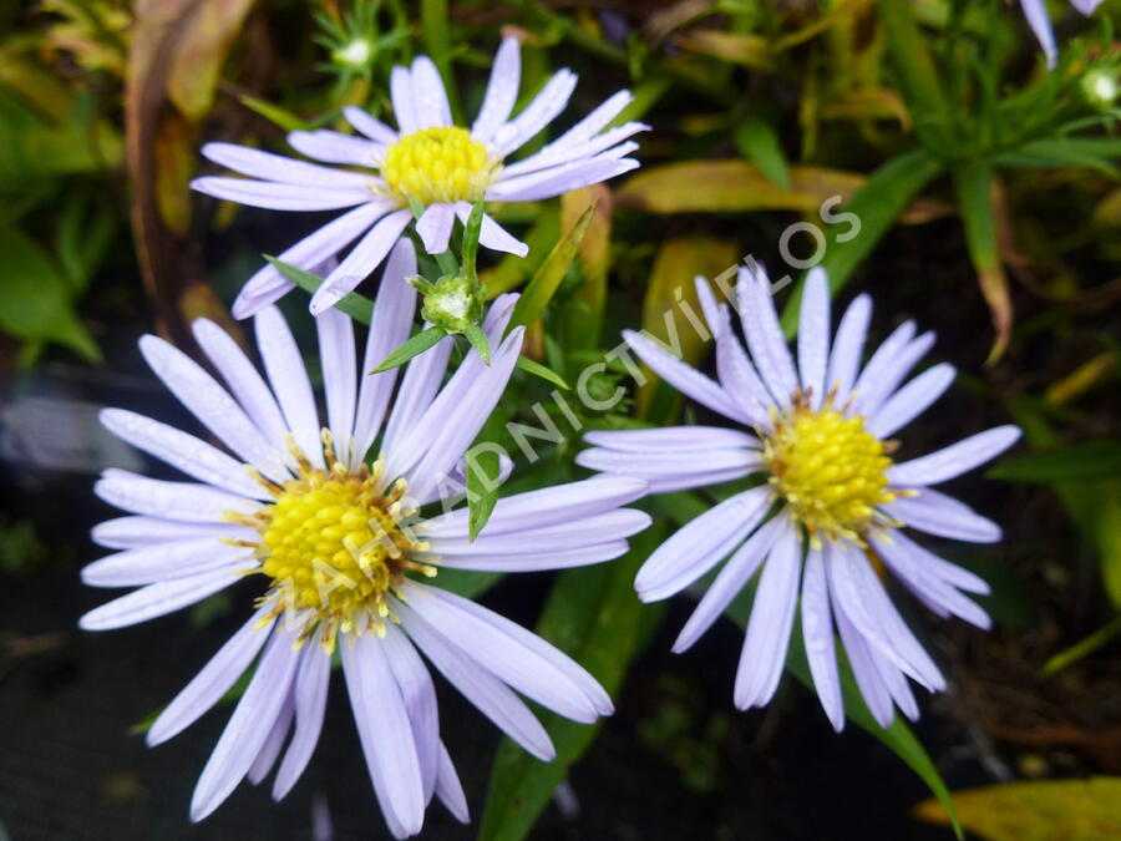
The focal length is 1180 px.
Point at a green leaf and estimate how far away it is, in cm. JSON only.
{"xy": [984, 244], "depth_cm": 9.1}
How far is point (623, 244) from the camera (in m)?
0.100
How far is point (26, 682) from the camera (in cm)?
12.0
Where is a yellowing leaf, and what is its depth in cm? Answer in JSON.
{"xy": [733, 188], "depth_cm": 9.4}
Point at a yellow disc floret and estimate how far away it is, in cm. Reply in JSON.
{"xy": [333, 547], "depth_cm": 7.1}
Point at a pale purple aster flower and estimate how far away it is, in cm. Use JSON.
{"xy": [808, 494], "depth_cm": 8.0}
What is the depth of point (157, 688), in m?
0.118
